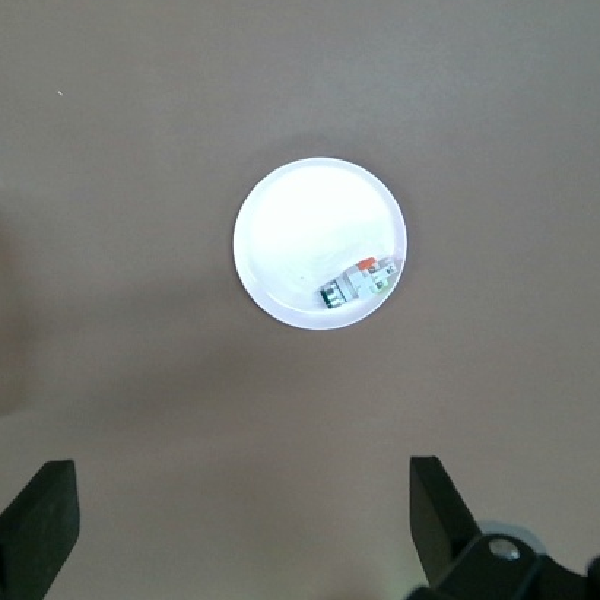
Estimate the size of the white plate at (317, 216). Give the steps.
Real size ≈ 18.4 cm
Opposite edges: (234, 243), (406, 243)
Size in pixels = 406 - 234 = 172 px
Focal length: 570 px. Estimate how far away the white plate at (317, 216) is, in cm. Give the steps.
Distance from the camera = focal length · real size / size in pixels = 570 · 18.4 / 172 = 61.0 cm
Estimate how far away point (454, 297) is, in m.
0.621
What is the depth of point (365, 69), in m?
0.587
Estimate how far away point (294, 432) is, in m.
0.648
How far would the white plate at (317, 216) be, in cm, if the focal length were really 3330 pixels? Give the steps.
Distance from the camera = focal length · real size / size in pixels = 3330 · 18.4 / 172 = 356.2 cm
